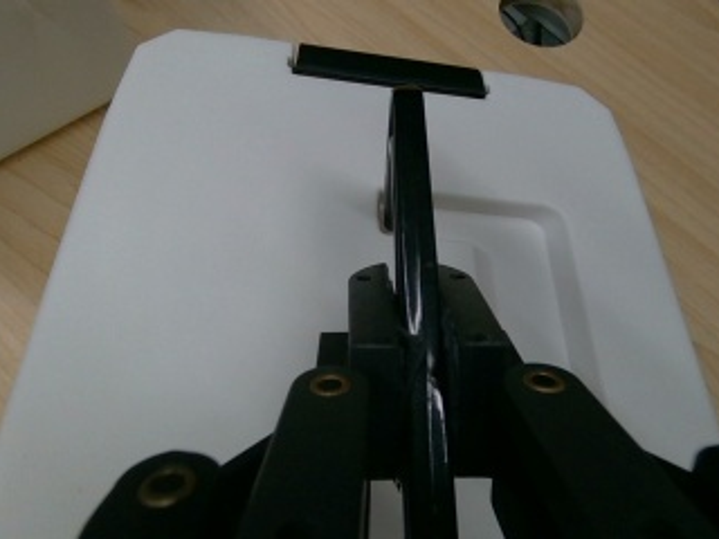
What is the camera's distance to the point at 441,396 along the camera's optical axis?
0.08 metres

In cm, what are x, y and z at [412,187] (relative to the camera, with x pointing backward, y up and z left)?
(-10.3, 1.7, -1.1)

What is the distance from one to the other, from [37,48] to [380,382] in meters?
0.22

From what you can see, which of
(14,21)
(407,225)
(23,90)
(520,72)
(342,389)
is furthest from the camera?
(520,72)

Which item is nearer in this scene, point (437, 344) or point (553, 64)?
point (437, 344)

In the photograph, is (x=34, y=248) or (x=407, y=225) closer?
(x=407, y=225)

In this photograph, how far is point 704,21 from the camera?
0.28m

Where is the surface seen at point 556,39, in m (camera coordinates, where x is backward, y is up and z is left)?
(-0.282, 0.134, -0.115)

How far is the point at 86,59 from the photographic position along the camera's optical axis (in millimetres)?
222

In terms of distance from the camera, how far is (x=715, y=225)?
24.2 centimetres

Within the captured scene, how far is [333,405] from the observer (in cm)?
6.7

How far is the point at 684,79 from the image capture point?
0.27 metres

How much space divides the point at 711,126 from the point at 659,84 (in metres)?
0.04

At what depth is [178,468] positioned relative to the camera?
5.9 centimetres

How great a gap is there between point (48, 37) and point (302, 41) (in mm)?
122

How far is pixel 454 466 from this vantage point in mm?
79

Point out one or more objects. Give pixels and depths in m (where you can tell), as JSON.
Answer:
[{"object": "thin black handle", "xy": [407, 212], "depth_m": 0.099}, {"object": "black crossbar", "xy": [389, 70]}]
